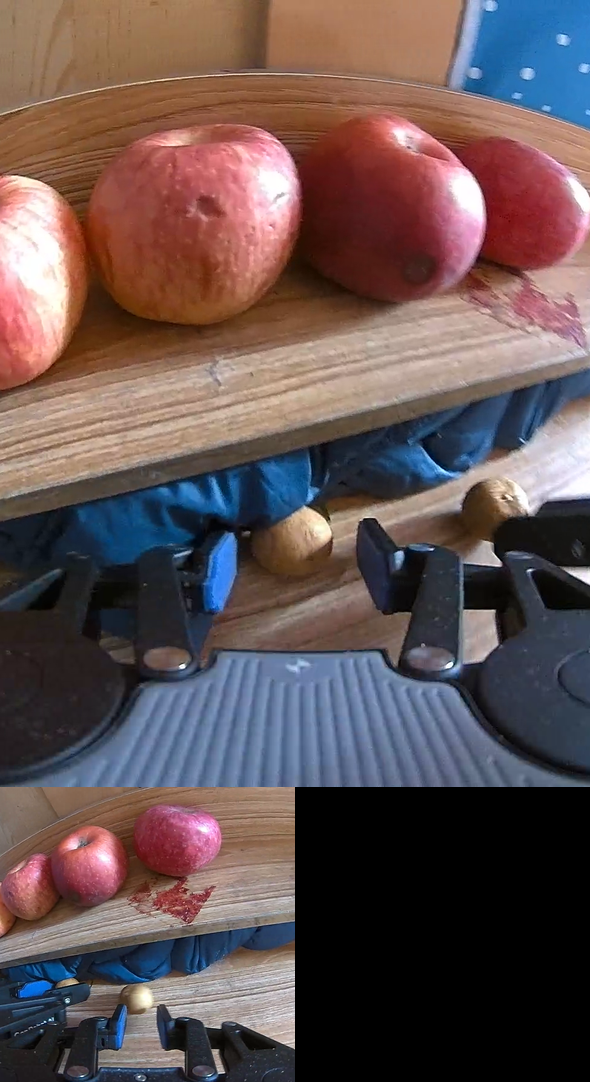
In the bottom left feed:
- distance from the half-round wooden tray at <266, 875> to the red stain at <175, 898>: 8 cm
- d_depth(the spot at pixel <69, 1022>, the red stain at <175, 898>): 4 cm
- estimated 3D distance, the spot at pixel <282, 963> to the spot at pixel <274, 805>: 15 cm
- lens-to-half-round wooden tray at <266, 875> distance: 15 cm
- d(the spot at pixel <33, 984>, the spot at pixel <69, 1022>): 5 cm
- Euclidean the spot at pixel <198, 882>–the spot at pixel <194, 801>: 8 cm
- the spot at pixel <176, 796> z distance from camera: 16 cm
